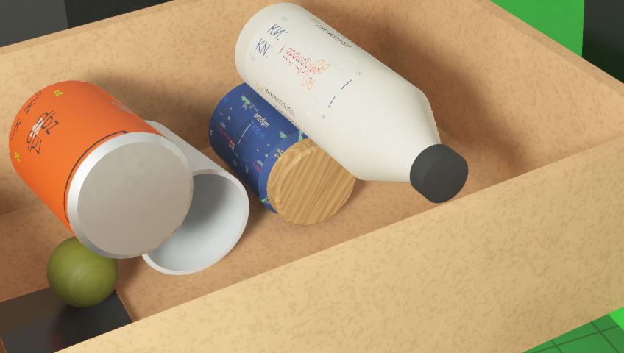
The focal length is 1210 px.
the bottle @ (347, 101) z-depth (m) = 0.69
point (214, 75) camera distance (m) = 0.86
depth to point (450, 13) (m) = 0.84
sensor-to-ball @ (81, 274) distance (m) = 0.70
